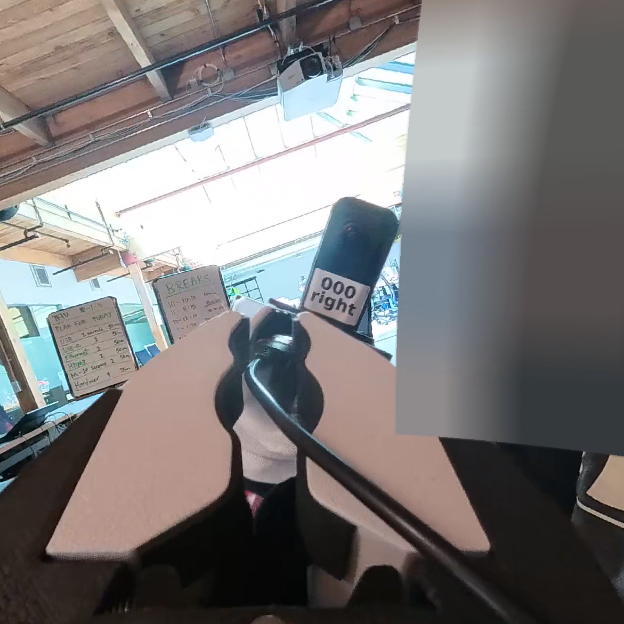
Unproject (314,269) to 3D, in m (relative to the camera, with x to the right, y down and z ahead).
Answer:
(-0.001, -0.026, 0.300)

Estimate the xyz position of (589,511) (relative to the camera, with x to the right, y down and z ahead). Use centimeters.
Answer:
(17.2, 12.8, 27.7)

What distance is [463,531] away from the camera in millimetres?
65

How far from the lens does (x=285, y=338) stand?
16.7cm

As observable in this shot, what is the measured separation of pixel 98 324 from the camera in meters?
1.521

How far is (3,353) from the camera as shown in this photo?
162.81 inches

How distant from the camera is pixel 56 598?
0.051 metres

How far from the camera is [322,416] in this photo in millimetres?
87

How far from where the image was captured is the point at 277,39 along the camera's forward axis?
4.187 m

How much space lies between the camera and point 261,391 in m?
0.110

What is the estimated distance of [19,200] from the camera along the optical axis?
425.8cm

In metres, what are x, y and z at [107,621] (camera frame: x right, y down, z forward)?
(-0.025, 0.038, 0.046)
